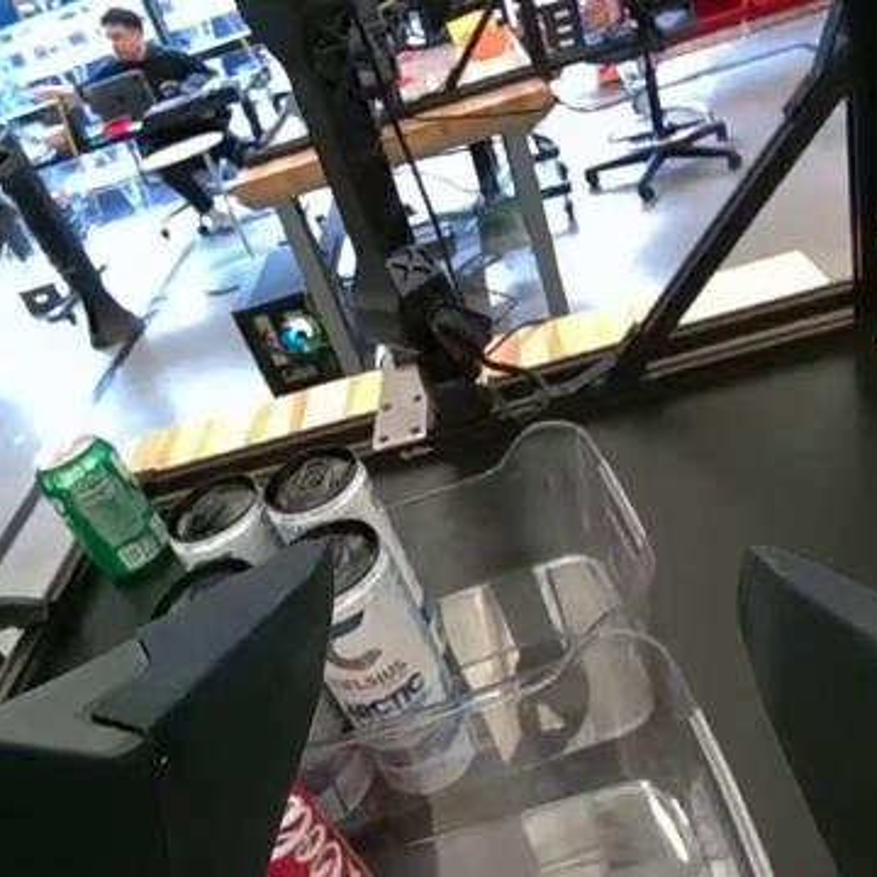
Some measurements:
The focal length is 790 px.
Q1. State the lateral offset of the silver-white can at pixel column 222, row 527 with respect to the gripper tips. Reply in plain English.
A1. 14.4cm left.

Q2. Q: in the gripper's own frame, how should the end effector translate to align with the red soda can at pixel column 313, row 841? Reply in plain English.
A2. Shift 7.6cm left and 21.1cm down.

Q3. If we only count the gripper's forward direction, how far is the silver-white can at pixel column 222, row 527 from the fingertips? Reply in plain English.
A3. About 28.4cm, forward only.

Q4. 30cm forward along the gripper axis — would that still leave it short of the red soda can at pixel column 313, row 841?
A4. no

